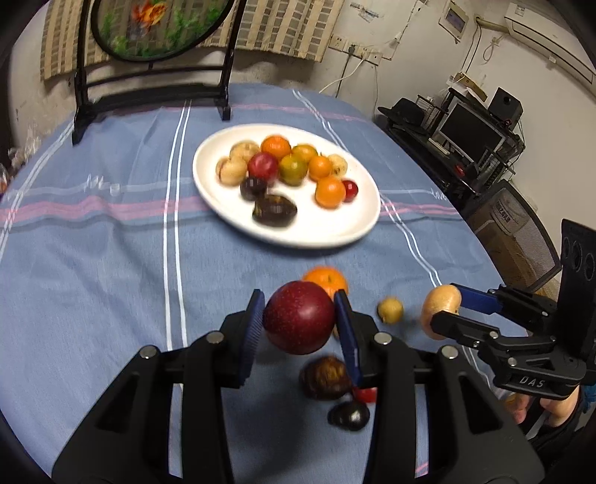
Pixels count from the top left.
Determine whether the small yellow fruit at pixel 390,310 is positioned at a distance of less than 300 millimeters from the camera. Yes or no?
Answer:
yes
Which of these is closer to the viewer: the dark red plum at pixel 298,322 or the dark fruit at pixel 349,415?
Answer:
the dark red plum
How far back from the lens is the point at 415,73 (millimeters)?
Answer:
1058 millimeters
